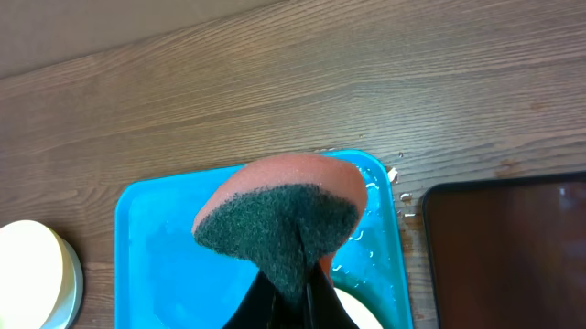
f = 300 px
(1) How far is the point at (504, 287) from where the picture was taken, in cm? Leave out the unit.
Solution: 31.3
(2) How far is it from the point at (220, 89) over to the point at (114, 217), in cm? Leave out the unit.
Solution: 27.1
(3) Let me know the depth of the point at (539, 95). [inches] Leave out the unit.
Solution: 13.1
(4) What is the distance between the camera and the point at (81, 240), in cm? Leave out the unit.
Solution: 49.4
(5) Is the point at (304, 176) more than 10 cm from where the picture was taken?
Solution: No.
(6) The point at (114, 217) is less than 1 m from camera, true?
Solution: Yes.
